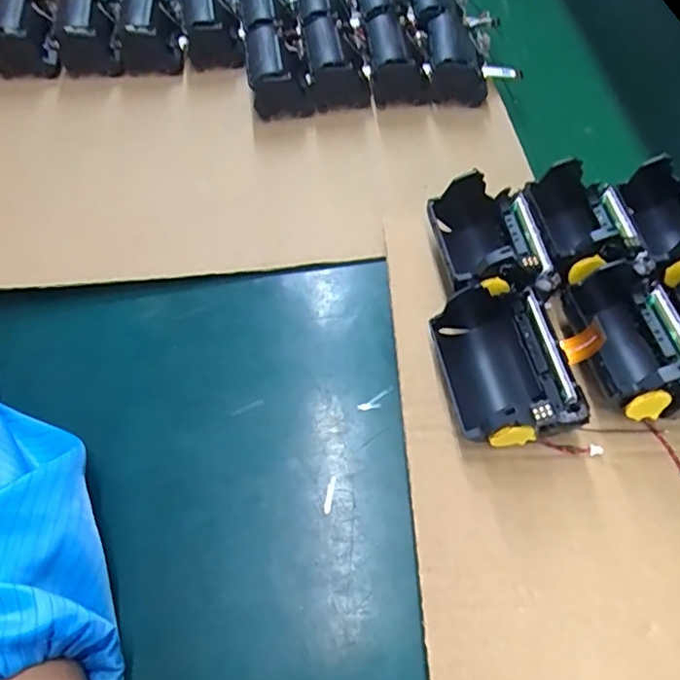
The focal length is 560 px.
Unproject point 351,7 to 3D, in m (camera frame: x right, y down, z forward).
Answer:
(0.010, -0.284, 0.477)

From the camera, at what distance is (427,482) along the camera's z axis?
0.252 metres

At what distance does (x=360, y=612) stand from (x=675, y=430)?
176mm

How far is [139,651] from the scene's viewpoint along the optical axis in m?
0.277

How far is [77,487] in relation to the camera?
0.894 ft

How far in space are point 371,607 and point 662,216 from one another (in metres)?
0.272

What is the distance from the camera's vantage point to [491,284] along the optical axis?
270mm

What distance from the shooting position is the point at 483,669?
21.5cm

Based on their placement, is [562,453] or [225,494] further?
[225,494]

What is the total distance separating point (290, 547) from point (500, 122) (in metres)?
0.347

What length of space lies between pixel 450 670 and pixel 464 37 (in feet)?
1.399

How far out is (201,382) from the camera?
1.143ft

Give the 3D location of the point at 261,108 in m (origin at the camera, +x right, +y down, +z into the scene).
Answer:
(-0.060, -0.177, 0.430)

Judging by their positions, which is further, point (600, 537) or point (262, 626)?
point (262, 626)

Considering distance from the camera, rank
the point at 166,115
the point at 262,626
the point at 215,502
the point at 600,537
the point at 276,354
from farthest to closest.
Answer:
the point at 166,115 > the point at 276,354 > the point at 215,502 > the point at 262,626 > the point at 600,537

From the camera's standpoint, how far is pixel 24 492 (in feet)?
0.836

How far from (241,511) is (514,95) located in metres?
0.382

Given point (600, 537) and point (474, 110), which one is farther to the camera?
point (474, 110)

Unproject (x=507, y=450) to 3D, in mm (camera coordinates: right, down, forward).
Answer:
(78, 51, 260)

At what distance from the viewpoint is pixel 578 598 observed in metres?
0.229

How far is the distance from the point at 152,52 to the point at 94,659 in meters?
0.432

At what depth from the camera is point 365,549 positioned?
290 mm

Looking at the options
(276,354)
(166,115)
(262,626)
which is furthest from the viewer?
(166,115)
